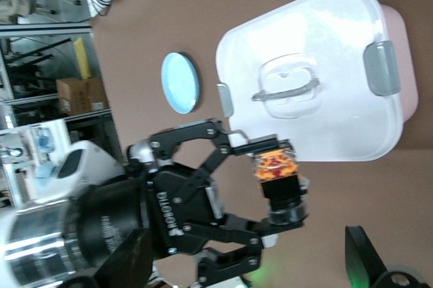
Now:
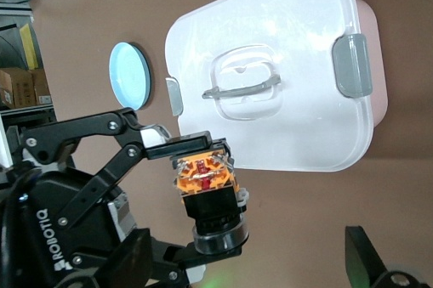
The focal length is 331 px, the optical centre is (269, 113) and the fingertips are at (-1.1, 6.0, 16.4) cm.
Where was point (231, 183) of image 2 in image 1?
[296, 172]
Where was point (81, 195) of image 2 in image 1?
[190, 182]
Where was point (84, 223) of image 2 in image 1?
[191, 202]
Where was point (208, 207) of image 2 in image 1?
[279, 190]
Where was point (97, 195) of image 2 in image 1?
[201, 182]
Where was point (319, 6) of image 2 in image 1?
[351, 18]
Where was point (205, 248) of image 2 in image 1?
[277, 220]
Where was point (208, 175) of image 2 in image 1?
[279, 166]
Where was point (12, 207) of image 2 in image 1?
[144, 189]
